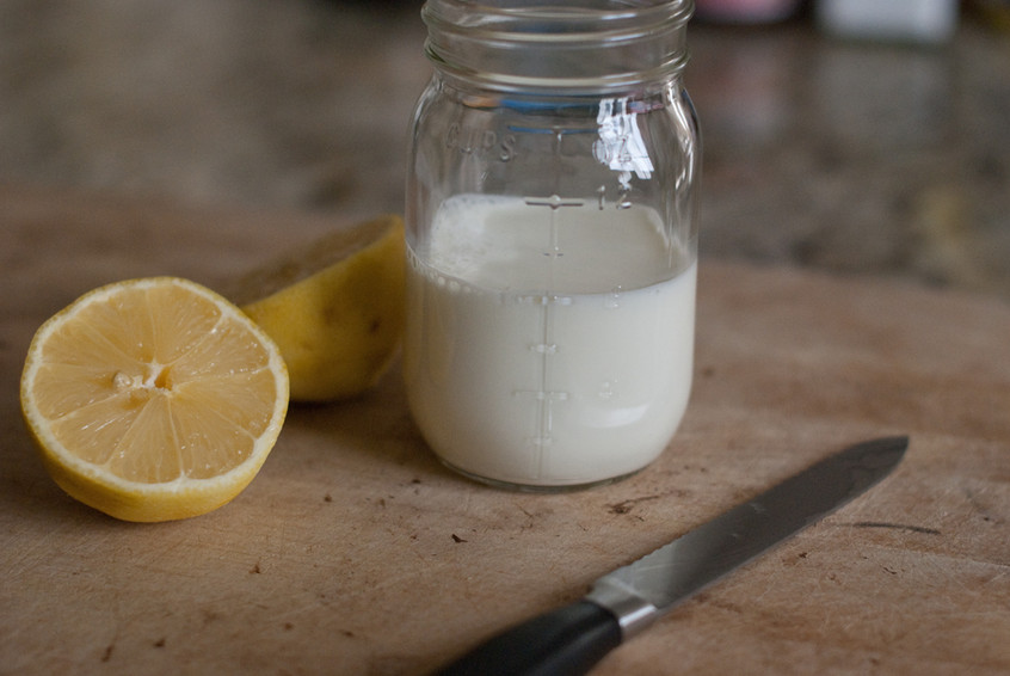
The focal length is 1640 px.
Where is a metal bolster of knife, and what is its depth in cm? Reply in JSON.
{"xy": [623, 606], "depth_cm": 35.9}
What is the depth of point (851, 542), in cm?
39.6
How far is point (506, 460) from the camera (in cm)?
40.9
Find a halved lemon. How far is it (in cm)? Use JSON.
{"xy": [153, 399], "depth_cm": 38.9}
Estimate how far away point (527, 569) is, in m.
0.386
